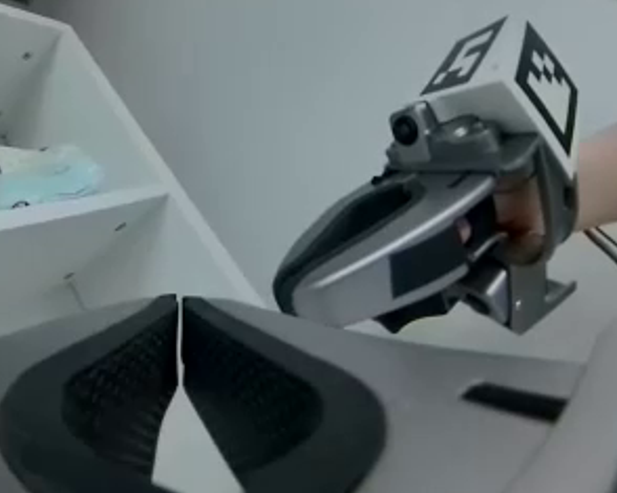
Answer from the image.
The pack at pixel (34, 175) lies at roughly 199 mm from the camera.
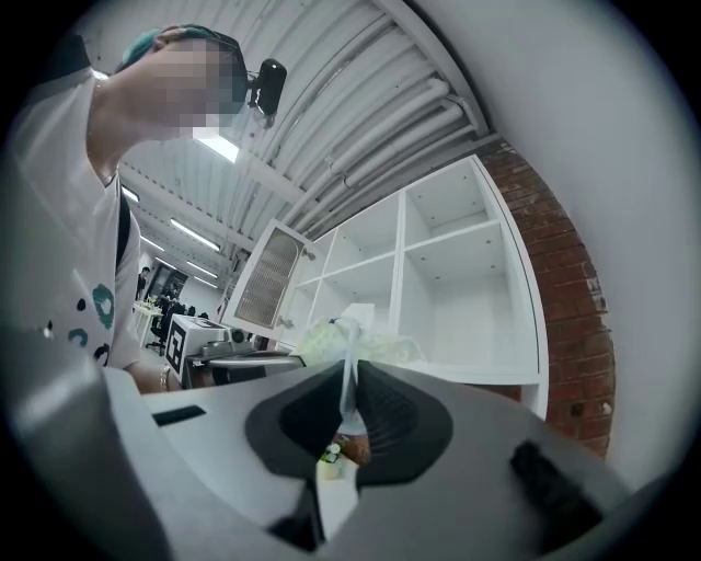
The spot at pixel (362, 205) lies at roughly 1529 mm from the camera.
